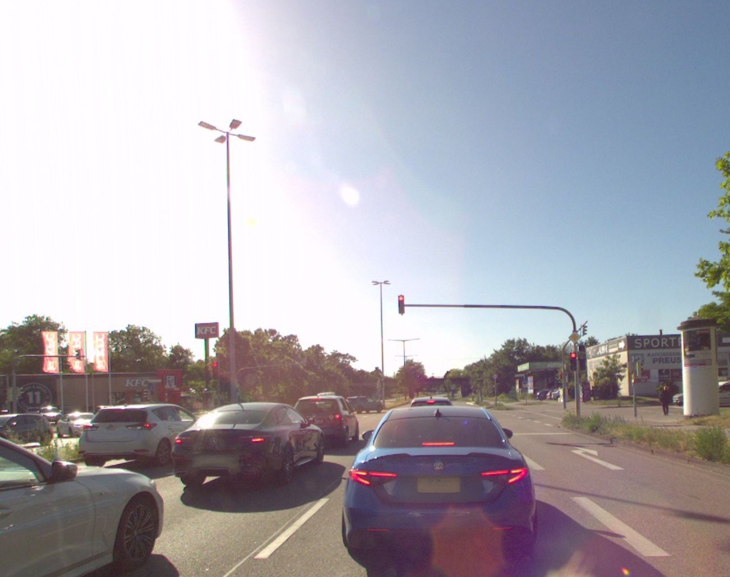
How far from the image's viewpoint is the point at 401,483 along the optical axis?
4.49 m

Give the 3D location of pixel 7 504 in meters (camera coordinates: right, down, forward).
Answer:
(-2.28, 1.39, 3.63)

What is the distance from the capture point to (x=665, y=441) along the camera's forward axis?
39.0ft

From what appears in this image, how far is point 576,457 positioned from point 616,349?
159 ft

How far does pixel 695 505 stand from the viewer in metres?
6.43

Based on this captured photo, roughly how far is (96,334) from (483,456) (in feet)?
196

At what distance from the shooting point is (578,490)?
306 inches

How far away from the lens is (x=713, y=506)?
6.38 m

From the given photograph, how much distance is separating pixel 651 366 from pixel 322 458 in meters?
49.4

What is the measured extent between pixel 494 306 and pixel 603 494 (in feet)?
57.3

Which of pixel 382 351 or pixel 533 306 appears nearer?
pixel 533 306

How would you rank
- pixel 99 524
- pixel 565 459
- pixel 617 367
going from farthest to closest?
pixel 617 367, pixel 565 459, pixel 99 524

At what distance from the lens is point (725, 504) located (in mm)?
6421

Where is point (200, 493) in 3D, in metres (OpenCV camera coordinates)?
(-2.63, 3.29, 8.79)

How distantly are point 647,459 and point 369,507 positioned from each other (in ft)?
31.9

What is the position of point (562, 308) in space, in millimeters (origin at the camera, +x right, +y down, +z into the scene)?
(9081, 867, 24069)

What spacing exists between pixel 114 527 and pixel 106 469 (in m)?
0.51

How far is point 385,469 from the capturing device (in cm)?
451

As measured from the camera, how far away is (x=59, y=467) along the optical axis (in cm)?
430

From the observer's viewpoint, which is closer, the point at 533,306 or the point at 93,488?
the point at 93,488

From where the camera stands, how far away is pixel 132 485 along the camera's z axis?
4.93 meters

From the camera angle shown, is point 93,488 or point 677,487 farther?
point 677,487

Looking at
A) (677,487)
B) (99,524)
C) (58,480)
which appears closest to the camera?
(58,480)
